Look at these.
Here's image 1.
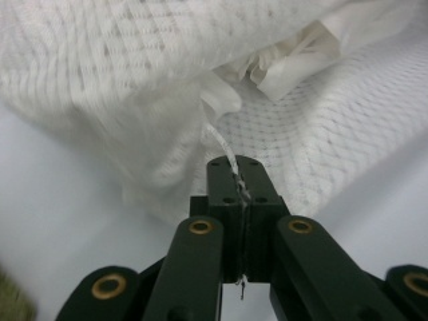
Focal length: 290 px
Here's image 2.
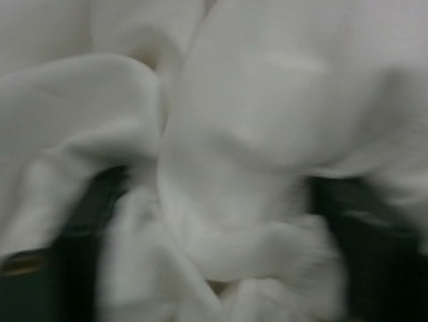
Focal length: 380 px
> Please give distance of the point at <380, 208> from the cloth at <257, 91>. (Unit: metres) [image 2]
0.059
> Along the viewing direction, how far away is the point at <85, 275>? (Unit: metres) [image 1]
0.139
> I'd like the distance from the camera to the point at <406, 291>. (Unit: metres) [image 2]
0.077
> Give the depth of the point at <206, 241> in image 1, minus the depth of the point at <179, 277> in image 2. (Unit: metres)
-0.042
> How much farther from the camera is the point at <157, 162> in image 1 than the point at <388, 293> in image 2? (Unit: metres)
0.036
